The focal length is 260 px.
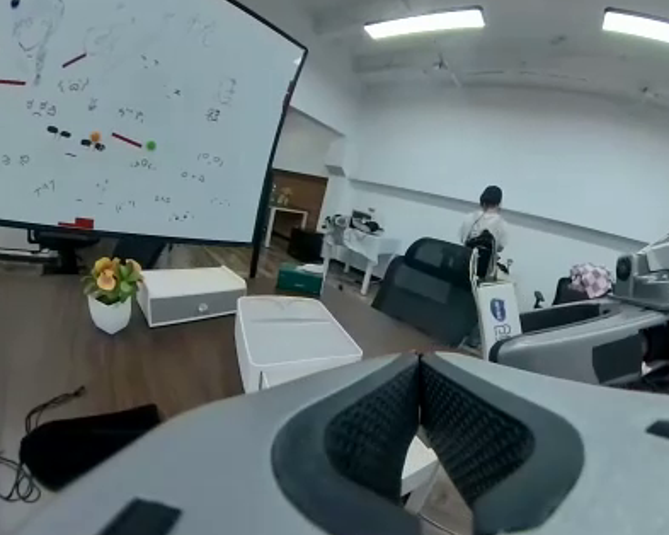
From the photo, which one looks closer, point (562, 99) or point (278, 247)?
point (562, 99)

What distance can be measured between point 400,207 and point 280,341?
10.660ft

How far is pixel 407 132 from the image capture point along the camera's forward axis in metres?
3.202

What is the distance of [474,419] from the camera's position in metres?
0.067

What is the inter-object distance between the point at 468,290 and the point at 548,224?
7.343 feet

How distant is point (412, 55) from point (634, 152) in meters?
3.080

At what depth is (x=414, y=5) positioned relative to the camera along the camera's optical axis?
5.927 ft

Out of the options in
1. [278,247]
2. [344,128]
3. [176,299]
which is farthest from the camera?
[278,247]

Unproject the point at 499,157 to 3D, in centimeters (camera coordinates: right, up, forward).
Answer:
(189.4, 128.7, 240.5)

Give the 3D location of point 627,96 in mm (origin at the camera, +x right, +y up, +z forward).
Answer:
(3005, 1794, 1185)

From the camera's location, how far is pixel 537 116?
2029 millimetres

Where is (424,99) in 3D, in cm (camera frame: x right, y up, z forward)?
(116.2, 237.0, 298.3)

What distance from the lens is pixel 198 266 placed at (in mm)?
3065

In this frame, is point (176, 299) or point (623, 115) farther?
point (623, 115)

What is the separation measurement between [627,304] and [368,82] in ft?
15.025

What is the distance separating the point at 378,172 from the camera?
356.4 cm

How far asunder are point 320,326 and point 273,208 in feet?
13.521

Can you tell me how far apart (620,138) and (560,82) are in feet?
3.132

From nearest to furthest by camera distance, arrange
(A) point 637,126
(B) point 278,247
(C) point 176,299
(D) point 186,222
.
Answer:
(C) point 176,299 < (D) point 186,222 < (A) point 637,126 < (B) point 278,247

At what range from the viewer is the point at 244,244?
111.1 centimetres

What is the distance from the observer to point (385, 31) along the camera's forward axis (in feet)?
6.078

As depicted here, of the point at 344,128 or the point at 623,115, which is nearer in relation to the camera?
the point at 623,115

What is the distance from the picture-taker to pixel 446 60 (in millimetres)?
2176
